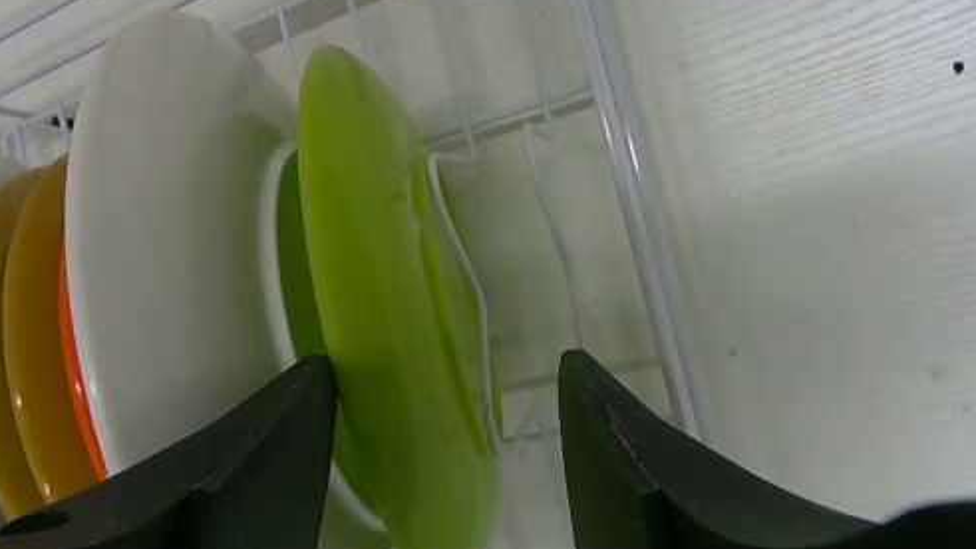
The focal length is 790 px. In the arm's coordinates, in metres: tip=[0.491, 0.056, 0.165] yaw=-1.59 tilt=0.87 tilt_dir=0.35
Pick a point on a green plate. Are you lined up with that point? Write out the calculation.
Green plate: pixel (394, 291)
Where the gripper would land if lowered straight down: (612, 293)
Gap right in the picture ≈ -0.011 m
Gap up in the picture ≈ 0.014 m
Picture right, in the arm's axes = (cos(yaw), sin(yaw)) = (cos(-1.59), sin(-1.59)) = (-0.019, -1.000)
Picture up, in the arm's axes = (-sin(yaw), cos(yaw)) = (1.000, -0.019)
Move = gap right × picture right + gap up × picture up = -0.011 × (-0.019, -1.000) + 0.014 × (1.000, -0.019) = (0.014, 0.011) m
New position = tip + move = (0.491, 0.056) + (0.014, 0.011) = (0.505, 0.067) m
Distance to move = √(0.014² + 0.011²) = 0.018 m
Lined up (within 0.02 m)? 0.018 < 0.02, so yes
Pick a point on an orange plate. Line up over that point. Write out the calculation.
Orange plate: pixel (58, 458)
Where the gripper would land if lowered straight down: (612, 293)
Gap right in the picture ≈ -0.089 m
Gap up in the picture ≈ -0.025 m
Picture right, in the arm's axes = (cos(yaw), sin(yaw)) = (cos(-1.59), sin(-1.59)) = (-0.019, -1.000)
Picture up, in the arm's axes = (-sin(yaw), cos(yaw)) = (1.000, -0.019)
Move = gap right × picture right + gap up × picture up = -0.089 × (-0.019, -1.000) + (-0.025) × (1.000, -0.019) = (-0.023, 0.089) m
New position = tip + move = (0.491, 0.056) + (-0.023, 0.089) = (0.468, 0.145) m
Distance to move = √((-0.023)² + 0.089²) = 0.092 m
Lined up before moving (within 0.02 m)? 0.092 ≥ 0.02, so no
